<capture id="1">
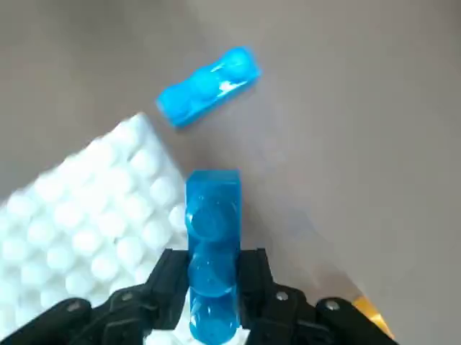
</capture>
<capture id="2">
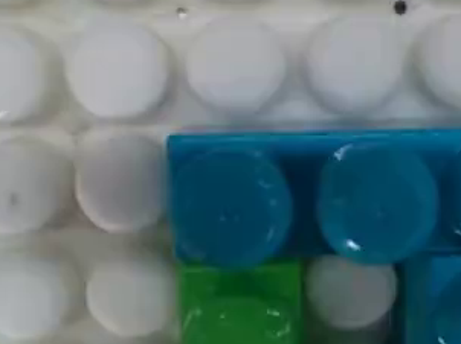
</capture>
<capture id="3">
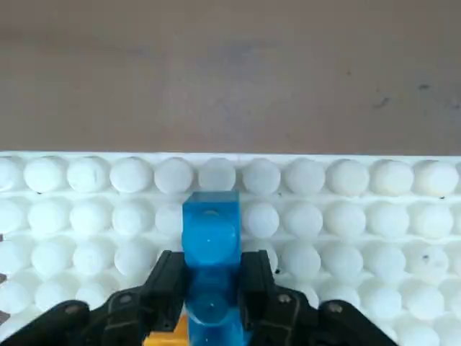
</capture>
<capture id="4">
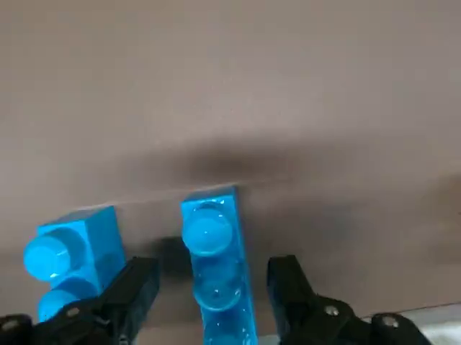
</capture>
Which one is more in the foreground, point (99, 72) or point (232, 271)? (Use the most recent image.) Point (99, 72) and point (232, 271) differ in depth, and the closer of them is point (232, 271).
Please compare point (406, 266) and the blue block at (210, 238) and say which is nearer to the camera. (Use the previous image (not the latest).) Comparing point (406, 266) with the blue block at (210, 238), the nearer to the camera is the blue block at (210, 238).
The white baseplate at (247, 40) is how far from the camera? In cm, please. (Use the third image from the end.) From where the picture was taken, the white baseplate at (247, 40) is about 15.9 centimeters away.
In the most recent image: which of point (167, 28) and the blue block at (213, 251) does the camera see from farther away For point (167, 28) versus the blue block at (213, 251), the deeper object is point (167, 28).
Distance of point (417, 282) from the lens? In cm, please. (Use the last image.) The camera sees point (417, 282) at a depth of 19.9 centimeters.
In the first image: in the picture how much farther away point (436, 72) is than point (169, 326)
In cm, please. The depth gap between point (169, 326) and the farther point (436, 72) is 18.7 centimeters.
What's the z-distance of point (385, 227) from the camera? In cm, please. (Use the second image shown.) The distance between the lens and point (385, 227) is 12.3 centimeters.
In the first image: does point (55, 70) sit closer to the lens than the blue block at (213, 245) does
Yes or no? No
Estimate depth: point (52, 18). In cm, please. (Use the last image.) Relative to the camera, point (52, 18) sits at a depth of 18.9 centimeters.
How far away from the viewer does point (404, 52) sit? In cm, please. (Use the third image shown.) Relative to the camera, point (404, 52) sits at a depth of 22.1 centimeters.
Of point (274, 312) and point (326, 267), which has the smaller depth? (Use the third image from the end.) Out of point (274, 312) and point (326, 267), closest to the camera is point (274, 312).
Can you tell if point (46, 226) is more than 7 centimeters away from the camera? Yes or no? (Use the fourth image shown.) Yes
